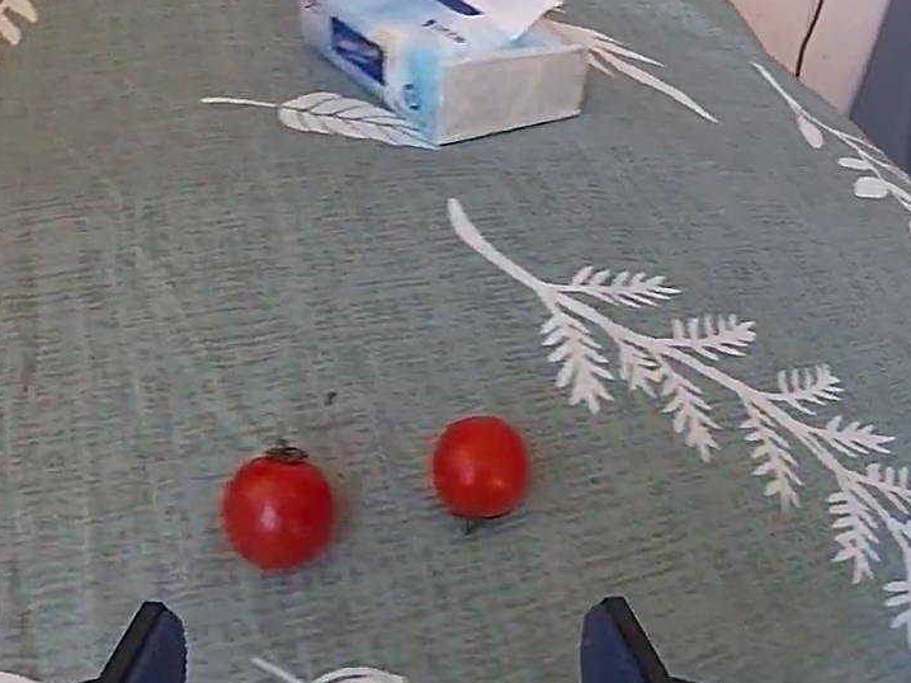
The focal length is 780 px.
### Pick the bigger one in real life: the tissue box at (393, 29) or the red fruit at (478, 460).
the tissue box

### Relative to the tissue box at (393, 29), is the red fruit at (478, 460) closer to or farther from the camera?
closer

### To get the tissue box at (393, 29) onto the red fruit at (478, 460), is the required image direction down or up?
down

